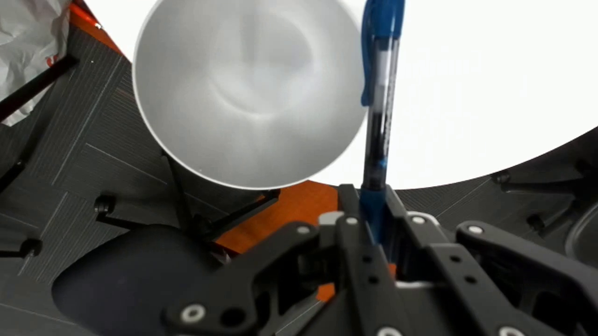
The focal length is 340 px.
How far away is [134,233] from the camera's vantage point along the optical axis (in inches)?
34.31

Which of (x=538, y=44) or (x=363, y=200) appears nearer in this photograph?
(x=363, y=200)

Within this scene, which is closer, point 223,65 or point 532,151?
point 223,65

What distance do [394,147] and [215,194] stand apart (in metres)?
0.940

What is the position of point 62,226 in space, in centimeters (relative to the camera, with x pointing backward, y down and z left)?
(-128.0, 21.4, 89.4)

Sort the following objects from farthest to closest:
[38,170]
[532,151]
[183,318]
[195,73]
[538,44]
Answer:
[38,170] > [532,151] > [538,44] > [195,73] > [183,318]

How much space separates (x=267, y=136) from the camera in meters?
0.340

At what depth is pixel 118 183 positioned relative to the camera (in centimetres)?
118.2

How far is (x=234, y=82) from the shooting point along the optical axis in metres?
0.317

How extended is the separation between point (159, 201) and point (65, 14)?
2.101 feet

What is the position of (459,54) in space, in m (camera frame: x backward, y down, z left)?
(-0.326, -0.109, -0.150)

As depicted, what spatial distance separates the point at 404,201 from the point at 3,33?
51.58 inches

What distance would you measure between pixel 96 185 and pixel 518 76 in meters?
1.260

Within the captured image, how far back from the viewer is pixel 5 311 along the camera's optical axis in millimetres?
1546

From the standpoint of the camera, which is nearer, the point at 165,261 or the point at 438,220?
the point at 165,261

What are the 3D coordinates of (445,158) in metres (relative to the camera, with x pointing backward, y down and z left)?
(-0.404, -0.012, -0.169)

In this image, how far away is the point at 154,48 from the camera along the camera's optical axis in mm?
233

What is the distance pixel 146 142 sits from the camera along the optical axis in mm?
1101

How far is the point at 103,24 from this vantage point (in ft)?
0.880

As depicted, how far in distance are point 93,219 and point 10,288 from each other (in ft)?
1.958

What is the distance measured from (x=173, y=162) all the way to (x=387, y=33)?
1.070 m

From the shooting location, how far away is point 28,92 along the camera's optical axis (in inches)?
29.75

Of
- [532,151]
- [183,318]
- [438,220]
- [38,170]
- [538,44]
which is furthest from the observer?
[438,220]
